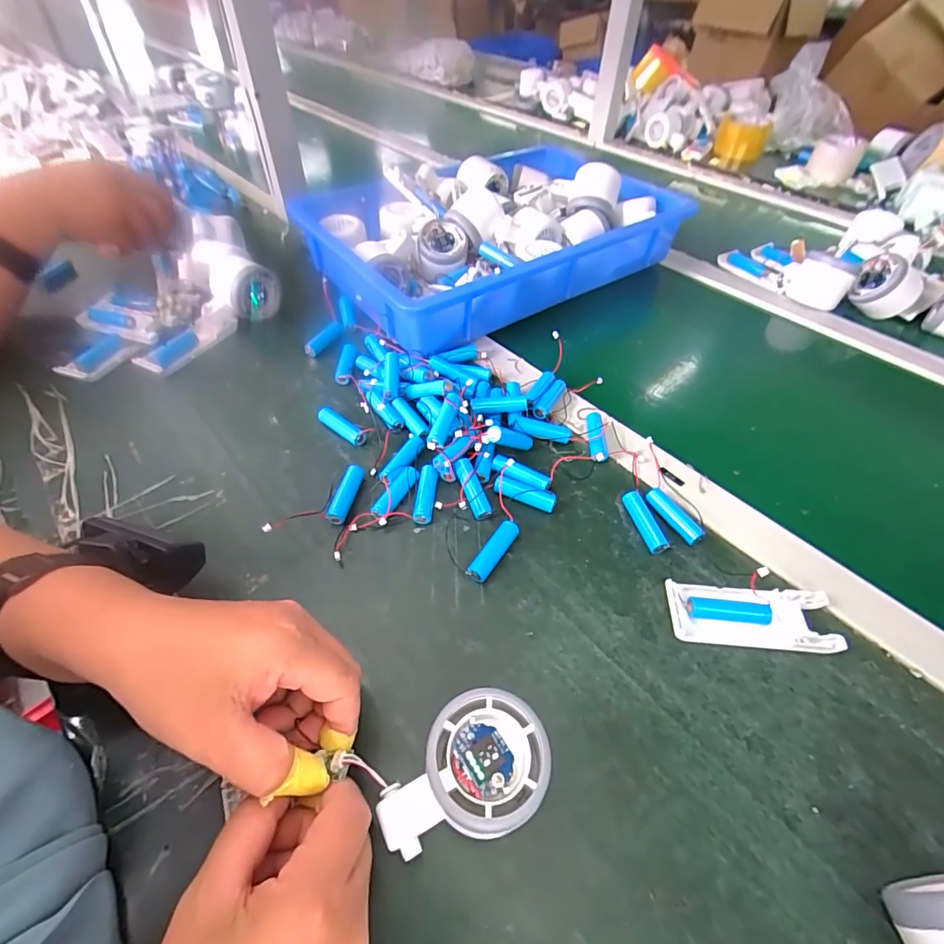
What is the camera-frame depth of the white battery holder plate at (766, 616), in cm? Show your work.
Edges: (672, 623), (845, 638)
Real span across the view ≈ 11.6 cm
Apparent span = √((845 − 672)² + (638 − 623)²) = 174 px
Focal length ≈ 470 px
Depth = focal length × real span ÷ apparent span = 470 × 11.6 ÷ 174 = 31.3 cm
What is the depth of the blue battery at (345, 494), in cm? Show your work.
Edges: (358, 465), (332, 523)
Real span across the view ≈ 5.0 cm
Apparent span = √((358 − 332)² + (523 − 465)²) = 64 px
Depth = focal length × real span ÷ apparent span = 470 × 5.0 ÷ 64 = 36.7 cm
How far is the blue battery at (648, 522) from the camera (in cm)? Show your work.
Edges: (628, 491), (661, 551)
Real span across the view ≈ 5.3 cm
Apparent span = √((661 − 628)² + (551 − 491)²) = 68 px
Depth = focal length × real span ÷ apparent span = 470 × 5.3 ÷ 68 = 36.6 cm
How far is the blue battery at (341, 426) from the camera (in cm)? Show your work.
Edges: (318, 411), (364, 441)
Real span across the view ≈ 5.0 cm
Apparent span = √((364 − 318)² + (441 − 411)²) = 55 px
Depth = focal length × real span ÷ apparent span = 470 × 5.0 ÷ 55 = 42.7 cm
